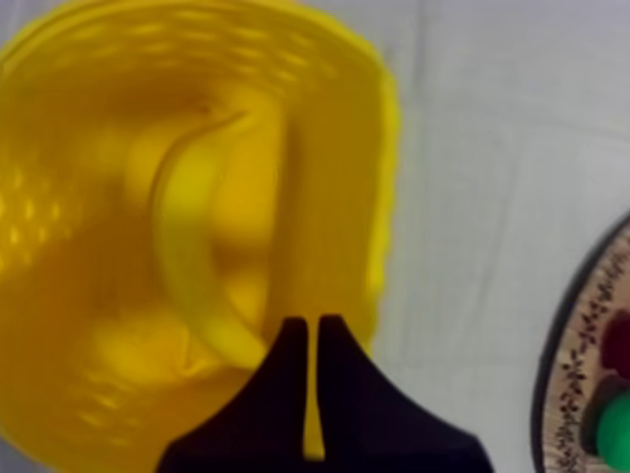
From where this photo was taken, how far away is the spot at x=154, y=396, in centimeters? Digits only.
=> 26.6
From where this photo was taken, how far away is the spot at x=140, y=157, in centimeters? Digits only.
=> 27.7
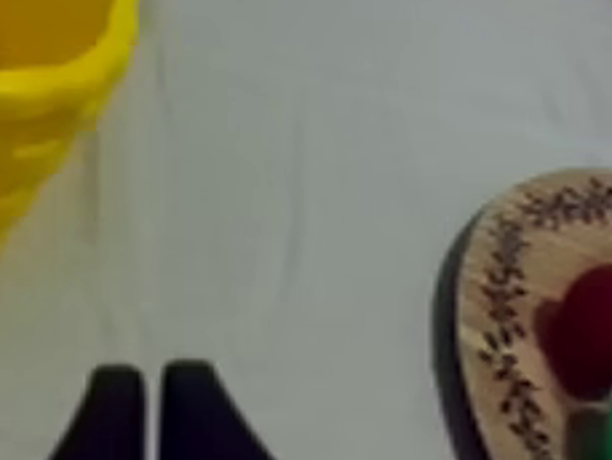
From where this photo was taken, how far away is the spot at x=554, y=68, in centimeters? Digits only.
=> 62.8
From where this photo was taken, how far away is the spot at x=132, y=258, in centimeters? Digits only.
=> 39.0
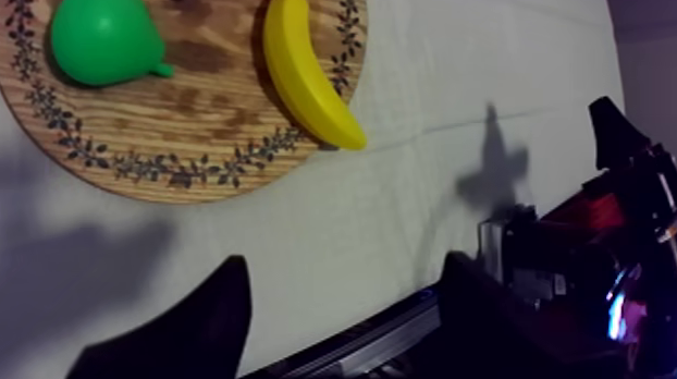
From where this photo was taken, how far away is the spot at x=493, y=166, in centimeters? Digits only.
=> 52.2
From where this photo was taken, how far away is the spot at x=146, y=126, in centimeters? Digits only.
=> 28.4
